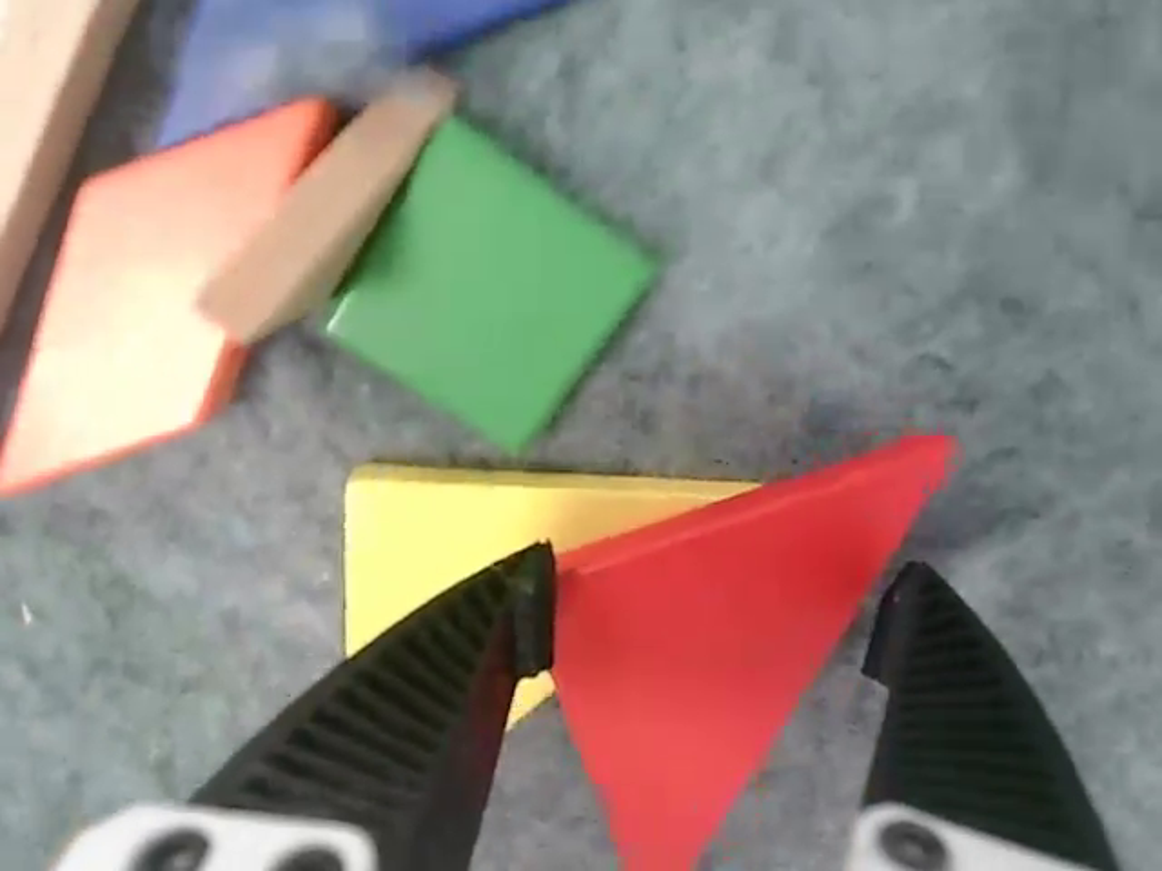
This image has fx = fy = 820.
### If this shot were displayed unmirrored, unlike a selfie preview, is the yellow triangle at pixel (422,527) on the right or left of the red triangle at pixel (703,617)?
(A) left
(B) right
(A) left

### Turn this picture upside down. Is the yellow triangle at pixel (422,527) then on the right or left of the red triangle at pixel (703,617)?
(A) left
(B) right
(B) right

